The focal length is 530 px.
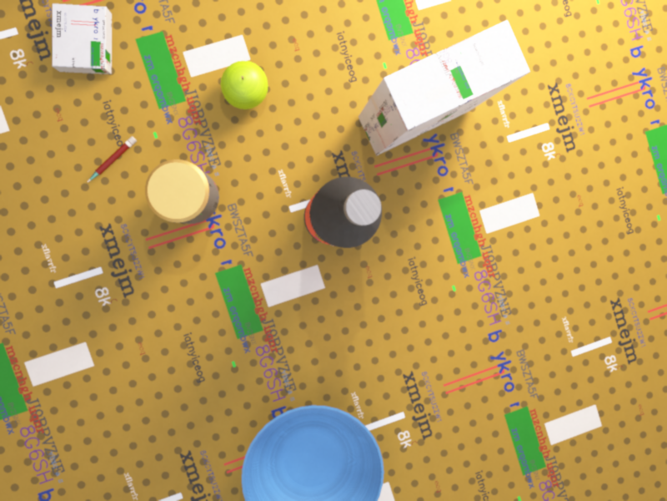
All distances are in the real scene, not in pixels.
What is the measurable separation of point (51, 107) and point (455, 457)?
2.464ft

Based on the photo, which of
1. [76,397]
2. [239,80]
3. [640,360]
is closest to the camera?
[239,80]

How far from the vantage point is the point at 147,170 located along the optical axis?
2.356ft

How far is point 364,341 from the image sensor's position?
756 mm

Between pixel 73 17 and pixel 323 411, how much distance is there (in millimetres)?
614

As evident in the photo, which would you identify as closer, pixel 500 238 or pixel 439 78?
pixel 439 78

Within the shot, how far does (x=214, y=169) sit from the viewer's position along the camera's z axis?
727 mm

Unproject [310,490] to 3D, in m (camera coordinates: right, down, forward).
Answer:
(-0.033, 0.343, 0.751)

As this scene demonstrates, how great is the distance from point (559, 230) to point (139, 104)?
0.626 metres

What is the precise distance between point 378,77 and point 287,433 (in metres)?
0.520

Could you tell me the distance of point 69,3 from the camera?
70.1 centimetres

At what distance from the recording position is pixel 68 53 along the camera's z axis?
26.74 inches

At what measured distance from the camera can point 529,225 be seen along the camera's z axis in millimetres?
774

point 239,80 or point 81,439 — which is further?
point 81,439

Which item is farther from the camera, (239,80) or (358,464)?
(358,464)

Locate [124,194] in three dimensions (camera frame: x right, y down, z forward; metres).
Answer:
(-0.285, -0.077, 0.716)

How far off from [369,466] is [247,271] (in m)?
0.321

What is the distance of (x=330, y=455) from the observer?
2.470 ft

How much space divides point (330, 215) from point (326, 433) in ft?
1.230

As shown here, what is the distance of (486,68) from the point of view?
0.567 metres

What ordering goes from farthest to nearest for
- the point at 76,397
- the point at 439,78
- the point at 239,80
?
1. the point at 76,397
2. the point at 239,80
3. the point at 439,78

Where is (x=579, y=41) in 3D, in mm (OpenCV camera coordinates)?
(361, -307, 772)

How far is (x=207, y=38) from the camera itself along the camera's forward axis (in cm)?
72.0
